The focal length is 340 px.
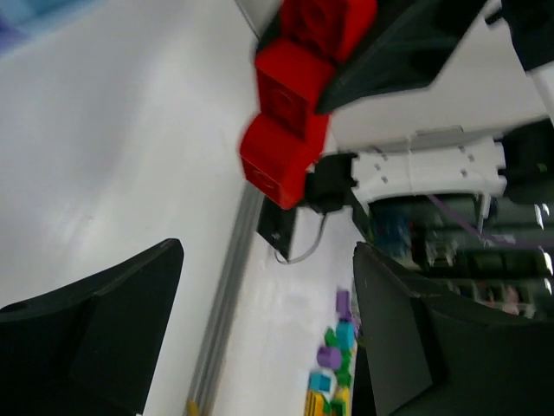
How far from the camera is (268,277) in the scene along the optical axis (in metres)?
0.56

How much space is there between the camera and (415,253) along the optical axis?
424.4 centimetres

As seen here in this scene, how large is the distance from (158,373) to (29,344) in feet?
1.12

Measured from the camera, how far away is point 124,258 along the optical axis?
0.33 meters

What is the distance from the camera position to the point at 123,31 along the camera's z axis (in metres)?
0.35

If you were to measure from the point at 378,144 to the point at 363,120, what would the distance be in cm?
9.7

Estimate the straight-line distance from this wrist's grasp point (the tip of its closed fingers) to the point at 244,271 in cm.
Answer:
36.0

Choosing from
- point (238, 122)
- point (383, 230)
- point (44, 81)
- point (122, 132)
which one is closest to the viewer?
point (44, 81)

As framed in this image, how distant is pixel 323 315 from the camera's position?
75.6 cm

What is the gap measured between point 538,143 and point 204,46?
0.45 meters

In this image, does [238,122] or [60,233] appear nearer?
[60,233]

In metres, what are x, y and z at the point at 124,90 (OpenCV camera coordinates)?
(-0.158, -0.125, 0.349)

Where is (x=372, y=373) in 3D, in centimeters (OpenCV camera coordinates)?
(3.3, 5.5, 11.5)

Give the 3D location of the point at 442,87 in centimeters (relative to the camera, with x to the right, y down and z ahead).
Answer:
(33.9, -25.2, 68.9)

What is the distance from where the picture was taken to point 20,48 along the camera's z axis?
26.7 cm

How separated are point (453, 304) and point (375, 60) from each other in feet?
0.35

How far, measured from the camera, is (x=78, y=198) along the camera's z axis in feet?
0.98

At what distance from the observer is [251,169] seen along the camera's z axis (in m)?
0.19

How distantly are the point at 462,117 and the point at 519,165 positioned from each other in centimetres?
38.7

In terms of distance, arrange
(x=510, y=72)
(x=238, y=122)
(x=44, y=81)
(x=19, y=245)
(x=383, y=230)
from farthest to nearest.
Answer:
(x=383, y=230), (x=510, y=72), (x=238, y=122), (x=44, y=81), (x=19, y=245)

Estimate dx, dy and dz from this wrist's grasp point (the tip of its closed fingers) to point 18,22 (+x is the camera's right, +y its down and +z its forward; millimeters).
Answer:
(-153, -133, 58)

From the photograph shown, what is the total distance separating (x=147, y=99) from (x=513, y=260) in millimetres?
5148

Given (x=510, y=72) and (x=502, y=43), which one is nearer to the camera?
(x=502, y=43)

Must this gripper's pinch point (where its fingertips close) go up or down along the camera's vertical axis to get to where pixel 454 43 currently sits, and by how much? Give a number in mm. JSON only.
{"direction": "up", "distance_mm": 97}

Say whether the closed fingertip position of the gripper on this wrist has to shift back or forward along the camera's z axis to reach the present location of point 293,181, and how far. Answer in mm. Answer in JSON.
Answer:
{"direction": "forward", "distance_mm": 32}

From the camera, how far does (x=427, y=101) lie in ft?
2.39

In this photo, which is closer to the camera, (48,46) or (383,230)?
(48,46)
